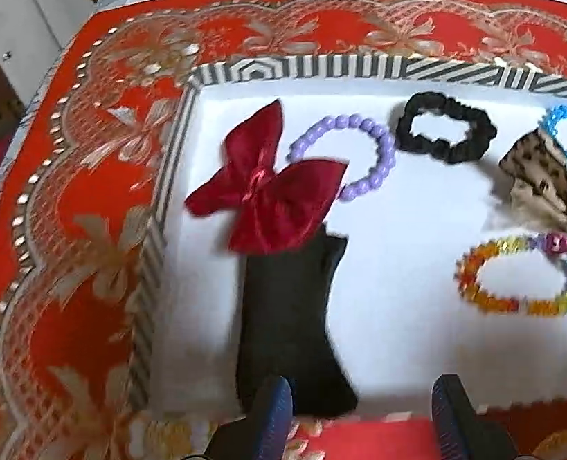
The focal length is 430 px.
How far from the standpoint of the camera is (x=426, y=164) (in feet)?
0.856

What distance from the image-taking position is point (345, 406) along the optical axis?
16.6 cm

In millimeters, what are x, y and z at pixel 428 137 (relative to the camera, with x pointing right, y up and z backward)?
(91, 61, -258)

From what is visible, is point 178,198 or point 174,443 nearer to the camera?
point 174,443

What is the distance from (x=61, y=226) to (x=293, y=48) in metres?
0.229

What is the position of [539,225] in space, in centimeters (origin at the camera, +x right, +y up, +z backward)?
(15.7, 0.6, -23.0)

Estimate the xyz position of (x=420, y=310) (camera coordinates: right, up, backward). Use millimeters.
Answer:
(72, -42, -212)

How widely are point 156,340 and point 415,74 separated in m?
0.237

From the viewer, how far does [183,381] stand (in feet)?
0.678

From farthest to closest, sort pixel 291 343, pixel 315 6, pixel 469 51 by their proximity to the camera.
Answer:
pixel 315 6, pixel 469 51, pixel 291 343

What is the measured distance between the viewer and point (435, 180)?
0.832ft

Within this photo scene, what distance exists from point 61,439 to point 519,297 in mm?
273

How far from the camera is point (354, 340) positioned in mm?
208

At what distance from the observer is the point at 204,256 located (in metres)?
0.242

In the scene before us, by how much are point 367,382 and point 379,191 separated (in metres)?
0.114

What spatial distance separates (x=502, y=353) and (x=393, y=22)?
30.7cm

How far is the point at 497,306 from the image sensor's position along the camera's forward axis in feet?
0.679

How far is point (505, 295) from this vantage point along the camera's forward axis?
210mm

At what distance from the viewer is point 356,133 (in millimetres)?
278

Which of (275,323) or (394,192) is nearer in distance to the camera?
(275,323)

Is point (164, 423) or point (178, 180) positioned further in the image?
point (178, 180)

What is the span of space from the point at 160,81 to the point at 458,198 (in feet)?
0.834

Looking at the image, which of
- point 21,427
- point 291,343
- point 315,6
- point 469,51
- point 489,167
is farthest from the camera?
point 315,6
